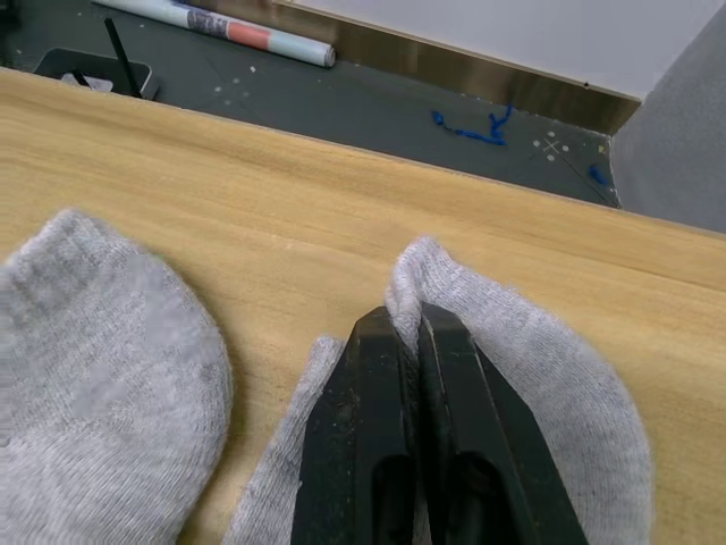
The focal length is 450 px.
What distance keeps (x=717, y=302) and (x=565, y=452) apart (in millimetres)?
77

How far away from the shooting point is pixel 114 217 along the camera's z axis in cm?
13.4

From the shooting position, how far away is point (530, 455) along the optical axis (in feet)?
0.200

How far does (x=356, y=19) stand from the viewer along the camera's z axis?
897 millimetres

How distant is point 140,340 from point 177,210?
0.168ft

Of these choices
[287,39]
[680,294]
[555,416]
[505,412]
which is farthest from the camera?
[287,39]

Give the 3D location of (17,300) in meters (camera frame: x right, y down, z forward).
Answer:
(-0.078, 0.008, 0.099)

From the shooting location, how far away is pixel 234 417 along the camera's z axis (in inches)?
3.72

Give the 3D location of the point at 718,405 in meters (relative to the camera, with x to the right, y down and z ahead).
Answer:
(0.090, 0.035, 0.109)

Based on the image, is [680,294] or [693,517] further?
[680,294]

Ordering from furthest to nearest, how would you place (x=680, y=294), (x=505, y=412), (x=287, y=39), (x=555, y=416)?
1. (x=287, y=39)
2. (x=680, y=294)
3. (x=555, y=416)
4. (x=505, y=412)

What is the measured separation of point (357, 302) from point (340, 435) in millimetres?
56

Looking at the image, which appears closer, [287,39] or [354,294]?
[354,294]

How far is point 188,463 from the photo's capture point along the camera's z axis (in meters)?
0.085

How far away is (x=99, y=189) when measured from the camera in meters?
0.139

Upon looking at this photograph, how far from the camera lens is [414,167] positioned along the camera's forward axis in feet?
0.460

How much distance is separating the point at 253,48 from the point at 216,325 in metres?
1.003

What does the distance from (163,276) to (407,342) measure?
0.200 feet

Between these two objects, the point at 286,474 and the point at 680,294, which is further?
the point at 680,294

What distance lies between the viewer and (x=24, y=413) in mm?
92

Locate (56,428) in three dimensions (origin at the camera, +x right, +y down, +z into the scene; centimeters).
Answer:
(-6.3, 3.4, 9.0)

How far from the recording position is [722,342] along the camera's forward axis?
119 millimetres

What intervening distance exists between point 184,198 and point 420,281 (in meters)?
0.081
